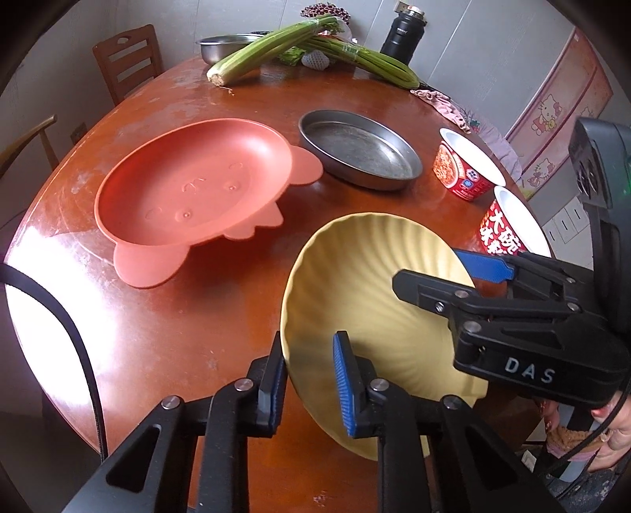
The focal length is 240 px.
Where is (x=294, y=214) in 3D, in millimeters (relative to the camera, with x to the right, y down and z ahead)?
(-14, -46, 176)

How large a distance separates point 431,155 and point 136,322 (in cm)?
39.4

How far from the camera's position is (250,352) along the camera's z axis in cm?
12.5

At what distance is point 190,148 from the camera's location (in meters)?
0.172

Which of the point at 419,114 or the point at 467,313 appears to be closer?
the point at 467,313

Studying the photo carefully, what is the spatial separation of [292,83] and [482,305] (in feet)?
1.425

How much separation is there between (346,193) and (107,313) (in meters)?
0.205

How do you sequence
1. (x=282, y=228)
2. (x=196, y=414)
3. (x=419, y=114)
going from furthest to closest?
(x=419, y=114), (x=282, y=228), (x=196, y=414)

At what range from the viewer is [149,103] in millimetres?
230

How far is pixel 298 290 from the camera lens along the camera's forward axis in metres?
0.122

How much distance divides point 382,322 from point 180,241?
137mm

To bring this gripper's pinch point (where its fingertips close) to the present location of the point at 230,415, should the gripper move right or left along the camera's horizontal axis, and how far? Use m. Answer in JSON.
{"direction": "left", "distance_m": 0.025}

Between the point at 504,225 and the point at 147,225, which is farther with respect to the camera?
the point at 504,225

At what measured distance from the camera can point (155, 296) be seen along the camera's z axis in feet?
0.409

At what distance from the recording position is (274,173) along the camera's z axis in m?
0.168

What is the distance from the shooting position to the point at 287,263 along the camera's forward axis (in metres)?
0.156

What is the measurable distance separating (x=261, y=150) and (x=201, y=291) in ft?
0.421

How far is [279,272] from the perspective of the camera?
0.497 feet

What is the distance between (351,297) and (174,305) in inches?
4.16

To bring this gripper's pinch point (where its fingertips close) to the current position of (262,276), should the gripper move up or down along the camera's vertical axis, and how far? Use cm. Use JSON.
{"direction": "up", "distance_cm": 3.5}

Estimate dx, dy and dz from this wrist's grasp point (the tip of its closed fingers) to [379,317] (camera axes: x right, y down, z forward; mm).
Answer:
(42, -9, 15)

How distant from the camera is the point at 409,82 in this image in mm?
480

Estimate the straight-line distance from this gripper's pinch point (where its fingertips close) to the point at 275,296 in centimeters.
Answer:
3.4

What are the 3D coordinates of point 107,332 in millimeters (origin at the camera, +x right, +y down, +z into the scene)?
(-125, 34, 105)

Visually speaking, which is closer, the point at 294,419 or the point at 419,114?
the point at 294,419

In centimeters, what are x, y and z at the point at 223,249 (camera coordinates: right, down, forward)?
(-5.8, -1.8, 15.0)

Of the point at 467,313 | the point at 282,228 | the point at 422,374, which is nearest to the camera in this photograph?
the point at 467,313
